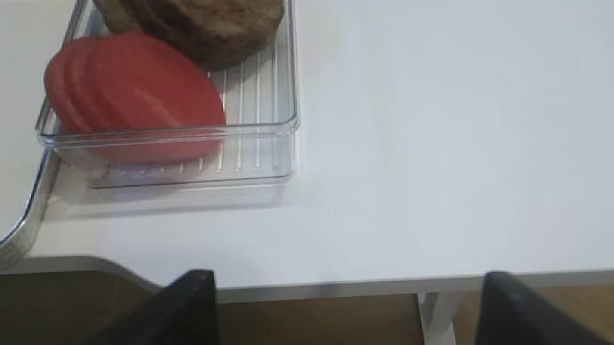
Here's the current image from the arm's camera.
<question>gap between jaw tips and the box located at (269, 125)? Give it in cm. No need to be exact.</question>
<answer>21</answer>
